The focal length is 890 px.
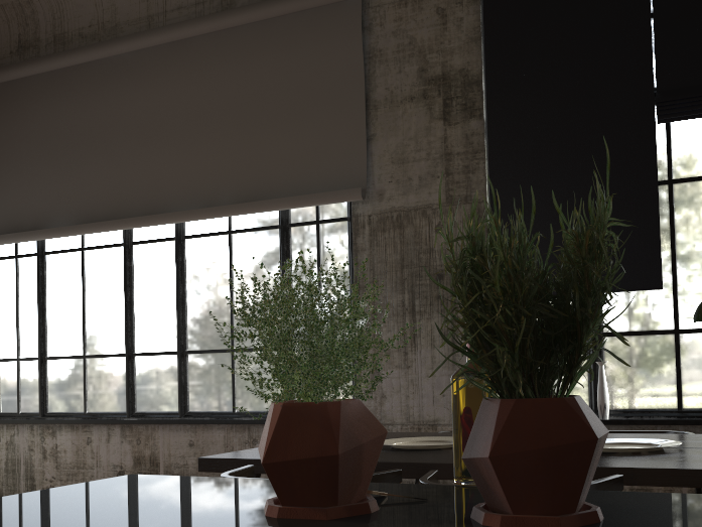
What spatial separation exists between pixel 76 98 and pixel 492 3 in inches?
162

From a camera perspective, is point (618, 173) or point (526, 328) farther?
point (618, 173)

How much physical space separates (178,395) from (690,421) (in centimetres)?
439

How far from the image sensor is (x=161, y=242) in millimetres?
8256

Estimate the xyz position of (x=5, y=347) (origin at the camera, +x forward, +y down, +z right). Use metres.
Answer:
(9.09, 0.85, -3.50)

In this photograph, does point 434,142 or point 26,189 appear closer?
point 434,142

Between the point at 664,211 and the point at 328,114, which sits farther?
the point at 328,114

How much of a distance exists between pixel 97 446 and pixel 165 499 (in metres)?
7.66

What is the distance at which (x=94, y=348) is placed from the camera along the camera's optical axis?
8533 millimetres

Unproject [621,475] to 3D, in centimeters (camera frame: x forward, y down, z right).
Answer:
(323, 78, 100)

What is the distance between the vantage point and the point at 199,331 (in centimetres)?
797

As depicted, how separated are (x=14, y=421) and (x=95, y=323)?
1.31 metres

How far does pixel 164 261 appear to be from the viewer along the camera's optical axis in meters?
8.22

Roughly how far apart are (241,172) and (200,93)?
2.79 ft

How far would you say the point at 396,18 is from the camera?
720cm

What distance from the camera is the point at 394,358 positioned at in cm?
694

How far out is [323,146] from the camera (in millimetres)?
7370

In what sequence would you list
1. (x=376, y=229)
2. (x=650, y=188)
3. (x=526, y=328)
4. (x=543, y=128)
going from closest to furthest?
(x=526, y=328), (x=650, y=188), (x=543, y=128), (x=376, y=229)

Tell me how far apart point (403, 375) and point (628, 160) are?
2.29 metres

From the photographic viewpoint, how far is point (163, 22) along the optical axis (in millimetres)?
8323

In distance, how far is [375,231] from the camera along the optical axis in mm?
7122

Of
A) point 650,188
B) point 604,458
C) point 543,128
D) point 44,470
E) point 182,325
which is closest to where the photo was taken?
point 604,458

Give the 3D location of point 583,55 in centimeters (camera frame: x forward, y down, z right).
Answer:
(648, -148, 167)
